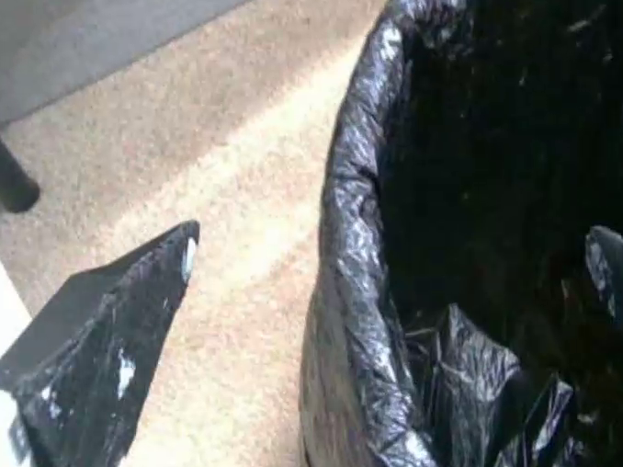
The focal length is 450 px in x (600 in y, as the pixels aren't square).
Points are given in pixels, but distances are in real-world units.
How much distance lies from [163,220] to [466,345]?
281mm

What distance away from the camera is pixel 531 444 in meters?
0.33

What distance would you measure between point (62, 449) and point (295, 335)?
1.071ft

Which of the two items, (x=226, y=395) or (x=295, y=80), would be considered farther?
(x=295, y=80)

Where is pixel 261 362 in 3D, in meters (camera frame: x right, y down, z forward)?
(-0.040, 0.080, 0.377)

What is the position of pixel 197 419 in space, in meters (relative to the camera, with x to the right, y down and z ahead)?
(-0.088, 0.109, 0.361)

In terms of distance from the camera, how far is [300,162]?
0.45 metres

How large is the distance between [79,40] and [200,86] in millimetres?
111

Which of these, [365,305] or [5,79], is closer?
[365,305]

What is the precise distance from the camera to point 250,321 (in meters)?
0.39

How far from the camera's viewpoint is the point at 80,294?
0.08 m

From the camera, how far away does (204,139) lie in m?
0.46

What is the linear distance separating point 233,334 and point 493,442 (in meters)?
0.22

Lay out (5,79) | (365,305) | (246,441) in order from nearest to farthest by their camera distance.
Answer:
(365,305)
(246,441)
(5,79)

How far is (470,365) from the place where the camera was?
350 millimetres

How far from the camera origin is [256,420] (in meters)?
0.36

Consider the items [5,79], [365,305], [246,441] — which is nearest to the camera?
[365,305]

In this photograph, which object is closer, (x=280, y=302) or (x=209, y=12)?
(x=280, y=302)

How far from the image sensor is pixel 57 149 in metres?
0.45

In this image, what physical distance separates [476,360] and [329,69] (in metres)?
0.28

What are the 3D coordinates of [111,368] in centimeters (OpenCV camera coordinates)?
(-3.2, 1.6, 7.6)

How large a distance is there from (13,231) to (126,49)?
16.6 cm

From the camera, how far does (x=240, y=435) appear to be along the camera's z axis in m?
0.36
